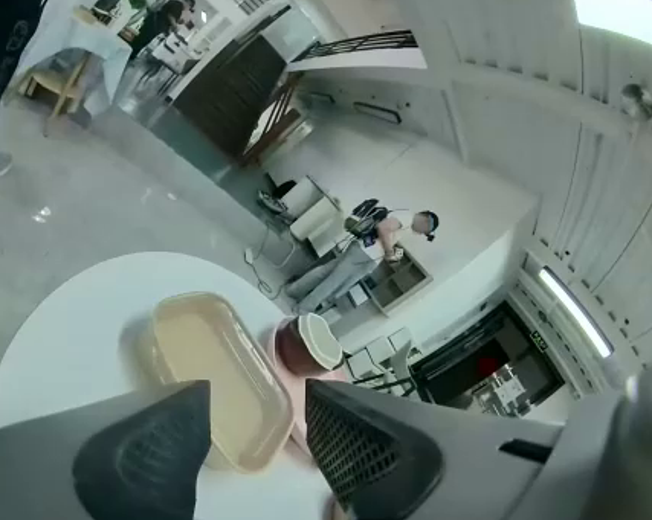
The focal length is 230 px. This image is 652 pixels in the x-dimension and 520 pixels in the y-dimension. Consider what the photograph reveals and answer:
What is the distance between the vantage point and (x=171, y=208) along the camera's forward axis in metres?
1.643

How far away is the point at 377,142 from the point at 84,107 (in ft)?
14.926

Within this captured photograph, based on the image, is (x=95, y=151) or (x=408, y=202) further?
(x=408, y=202)

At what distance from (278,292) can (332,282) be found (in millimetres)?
573

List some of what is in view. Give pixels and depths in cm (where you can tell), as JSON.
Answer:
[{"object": "container", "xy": [220, 375]}, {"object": "cup", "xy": [312, 342], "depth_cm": 33.2}]

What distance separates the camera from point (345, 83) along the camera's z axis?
450.7cm

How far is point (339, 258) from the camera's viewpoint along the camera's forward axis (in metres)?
2.397

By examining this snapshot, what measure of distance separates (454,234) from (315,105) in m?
6.034

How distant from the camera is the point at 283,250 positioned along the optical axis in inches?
111.07

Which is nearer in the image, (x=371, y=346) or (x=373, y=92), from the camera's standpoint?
(x=371, y=346)

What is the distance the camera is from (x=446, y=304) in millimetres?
3033

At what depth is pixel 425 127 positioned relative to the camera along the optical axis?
12.130 ft

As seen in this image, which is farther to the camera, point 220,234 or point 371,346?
point 371,346

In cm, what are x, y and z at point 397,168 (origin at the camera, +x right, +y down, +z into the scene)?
(121.9, -149.5, 380.0)

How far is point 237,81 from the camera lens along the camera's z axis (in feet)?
14.121

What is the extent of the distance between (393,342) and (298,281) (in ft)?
4.816

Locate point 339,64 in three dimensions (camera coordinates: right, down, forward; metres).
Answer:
(0.464, -3.686, 3.790)

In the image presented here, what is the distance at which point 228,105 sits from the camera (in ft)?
13.229
